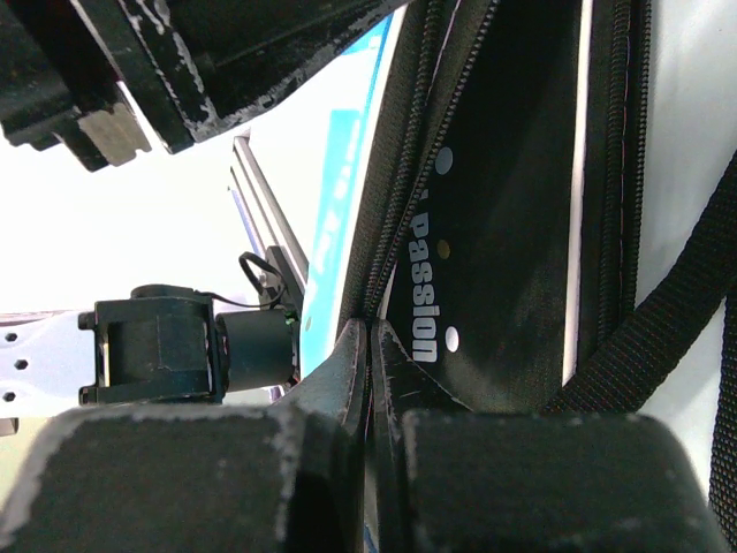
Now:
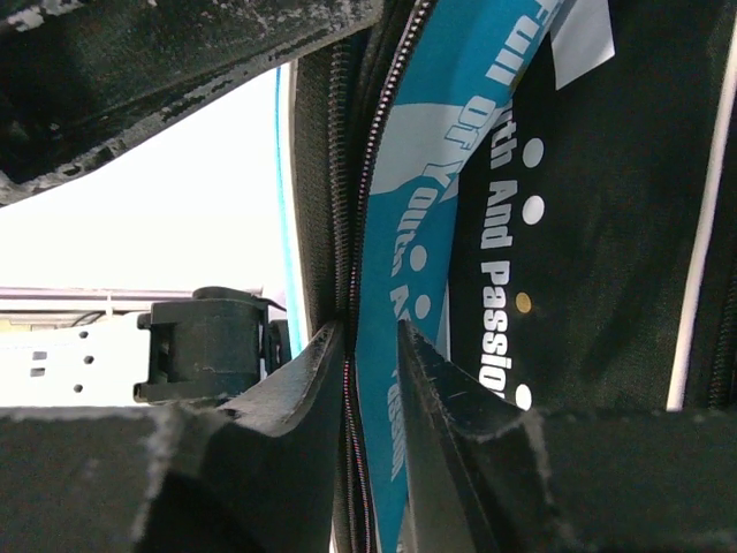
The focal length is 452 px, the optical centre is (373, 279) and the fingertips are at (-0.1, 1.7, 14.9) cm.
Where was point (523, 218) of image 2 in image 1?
[436, 169]
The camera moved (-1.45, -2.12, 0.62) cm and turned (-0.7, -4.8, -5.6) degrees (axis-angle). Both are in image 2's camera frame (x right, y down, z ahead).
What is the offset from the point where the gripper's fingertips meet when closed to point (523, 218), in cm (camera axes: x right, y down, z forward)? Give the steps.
Match in image 1: (436, 169)
Lens distortion: small
Without the rotation = (436, 169) rotated by (0.7, 4.8, 5.6) degrees = (486, 170)
Parallax in y = 170 − 218 = -48 px
Pixels from centre = 170 − 279 = -109 px
Depth = (focal length × move down − pixels from centre × move ahead) ÷ parallax = (452 × (-2.12) − (-109) × 0.62) ÷ (-48) = (-958.24 − (-67.58)) ÷ (-48) = -890.66 ÷ (-48) = 18.6 cm
Right of the camera = (x − centre x) × depth ÷ focal length = (523 − 373) × 18.6 ÷ 452 = 6.2 cm
Down from the camera = (y − centre y) × depth ÷ focal length = (218 − 279) × 18.6 ÷ 452 = -2.5 cm
Offset = (right, down, depth) − fingertips = (6.2, -2.5, 18.6) − (-0.1, 1.7, 14.9) = (6.3, -4.2, 3.7) cm
Is that point where the fingertips would close? no
